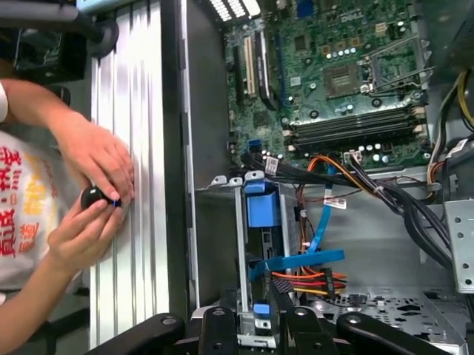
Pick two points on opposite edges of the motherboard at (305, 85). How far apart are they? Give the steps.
True size ≈ 25.5 cm
Edges: (227, 85), (426, 85)
Apparent size = 426 - 227 = 199 px
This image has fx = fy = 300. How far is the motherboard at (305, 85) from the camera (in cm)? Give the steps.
Depth = focal length * true size / apparent size = 300 * 25.5 / 199 = 38.4 cm
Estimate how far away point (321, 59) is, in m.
0.387
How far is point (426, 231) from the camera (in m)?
0.239
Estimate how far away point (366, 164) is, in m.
0.351
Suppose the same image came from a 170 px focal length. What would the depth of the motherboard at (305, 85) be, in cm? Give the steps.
Depth = focal length * true size / apparent size = 170 * 25.5 / 199 = 21.8 cm
